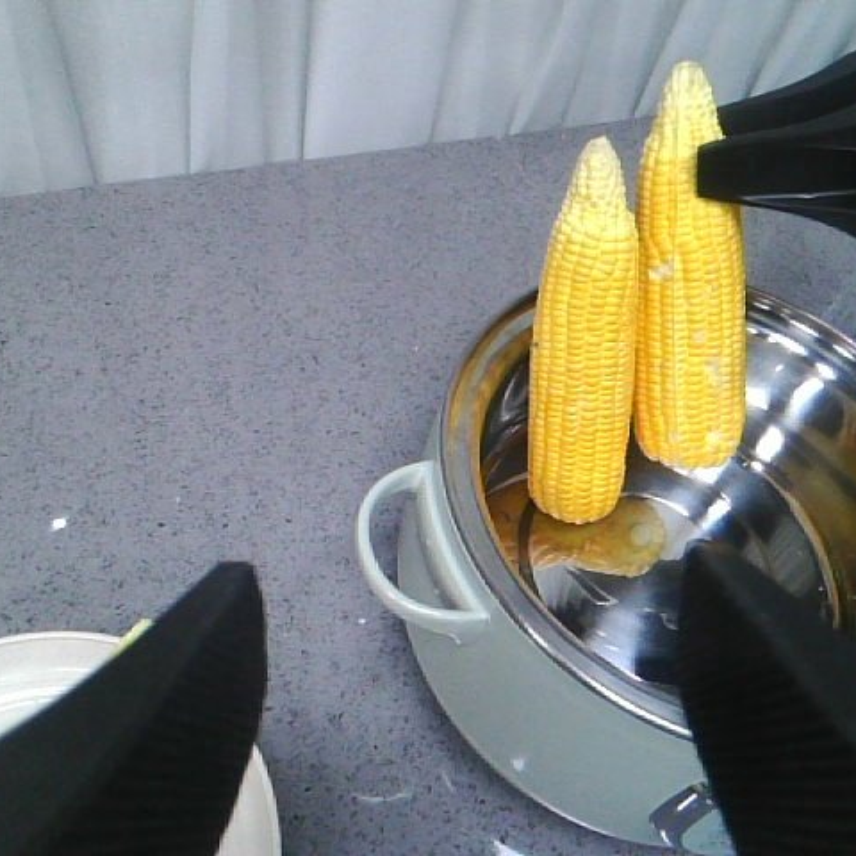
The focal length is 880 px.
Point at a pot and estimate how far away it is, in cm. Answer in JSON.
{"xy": [844, 494], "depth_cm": 42.9}
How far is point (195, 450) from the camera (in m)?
0.48
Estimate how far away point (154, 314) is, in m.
0.53
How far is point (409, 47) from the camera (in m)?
0.61
